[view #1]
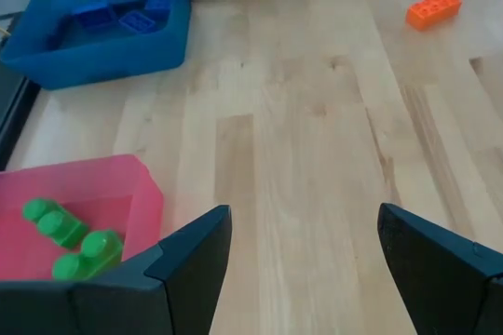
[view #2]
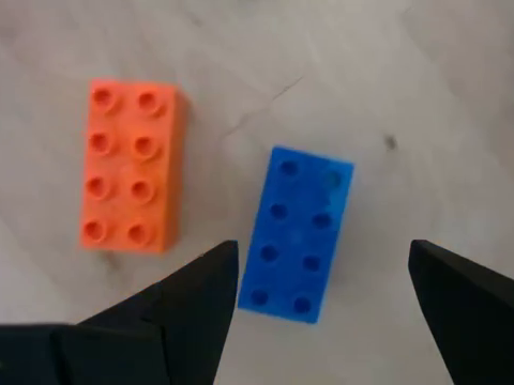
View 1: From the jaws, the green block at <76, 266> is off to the left as seen in the photo.
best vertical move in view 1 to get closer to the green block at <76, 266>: down
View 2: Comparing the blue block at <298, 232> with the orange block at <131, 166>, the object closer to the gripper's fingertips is the blue block.
